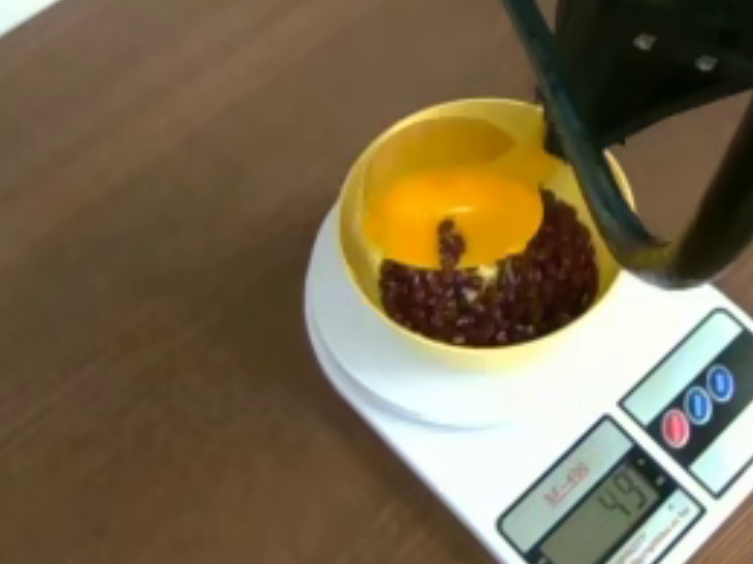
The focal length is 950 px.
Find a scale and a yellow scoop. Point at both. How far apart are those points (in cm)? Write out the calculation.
Scale: pixel (591, 454), depth ≈ 39.0 cm
Yellow scoop: pixel (454, 170), depth ≈ 41.3 cm
Offset across the image ≈ 13.2 cm
Depth offset = 41.3 − 39.0 = 2.3 cm
Straight-line distance = √(offset across the image² + depth offset²) = √(13.2² + 2.3²) = 13.4 cm
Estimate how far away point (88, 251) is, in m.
0.486
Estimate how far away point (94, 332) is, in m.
0.462
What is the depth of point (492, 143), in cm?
41.0
